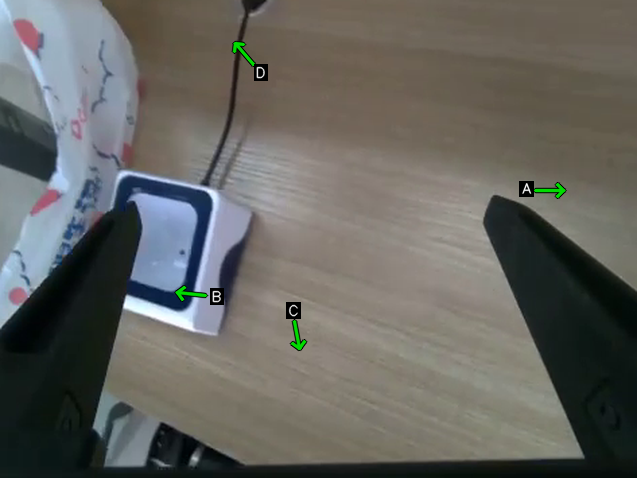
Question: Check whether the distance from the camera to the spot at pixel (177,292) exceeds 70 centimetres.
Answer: no

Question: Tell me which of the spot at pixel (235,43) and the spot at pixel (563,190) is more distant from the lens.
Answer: the spot at pixel (235,43)

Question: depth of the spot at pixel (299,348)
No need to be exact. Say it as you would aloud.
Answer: thirty-three centimetres

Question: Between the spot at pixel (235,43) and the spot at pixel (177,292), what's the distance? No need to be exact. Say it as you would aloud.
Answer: twenty-four centimetres

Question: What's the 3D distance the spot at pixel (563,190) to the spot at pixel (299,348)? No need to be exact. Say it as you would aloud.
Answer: twenty-two centimetres

